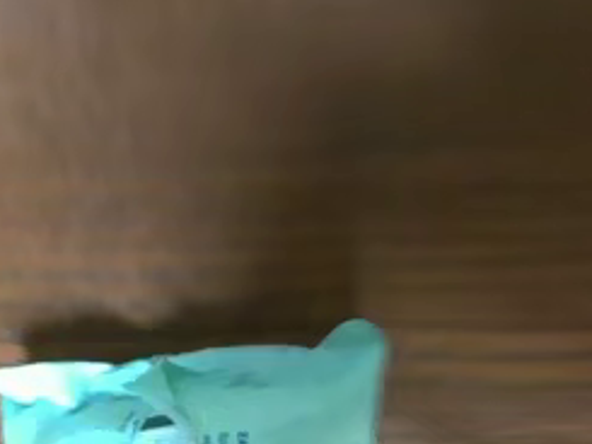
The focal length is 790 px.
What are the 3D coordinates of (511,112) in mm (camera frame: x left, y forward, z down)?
(-45, 184, -23)

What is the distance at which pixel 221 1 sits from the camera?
0.187 m

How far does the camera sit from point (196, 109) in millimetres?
183

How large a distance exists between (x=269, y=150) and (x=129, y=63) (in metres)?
0.039

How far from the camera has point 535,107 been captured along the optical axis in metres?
0.185

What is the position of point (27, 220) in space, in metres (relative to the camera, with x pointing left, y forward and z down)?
(0.063, 0.178, -0.001)

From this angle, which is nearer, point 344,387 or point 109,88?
point 344,387

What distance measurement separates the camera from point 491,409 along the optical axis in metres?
0.173

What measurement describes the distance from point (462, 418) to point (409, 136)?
0.062 m

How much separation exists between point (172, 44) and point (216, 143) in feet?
0.085

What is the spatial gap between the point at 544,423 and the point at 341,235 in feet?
0.189

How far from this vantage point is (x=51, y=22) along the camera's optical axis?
18.5 cm

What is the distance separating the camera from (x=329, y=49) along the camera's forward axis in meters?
0.186

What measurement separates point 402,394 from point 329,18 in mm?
86

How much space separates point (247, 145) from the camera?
0.182 metres

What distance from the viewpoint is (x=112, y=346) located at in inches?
6.83

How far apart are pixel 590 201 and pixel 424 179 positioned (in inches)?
1.36

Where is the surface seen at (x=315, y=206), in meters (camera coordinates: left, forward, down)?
(-0.004, 0.180, -0.003)

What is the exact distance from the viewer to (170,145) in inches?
7.14
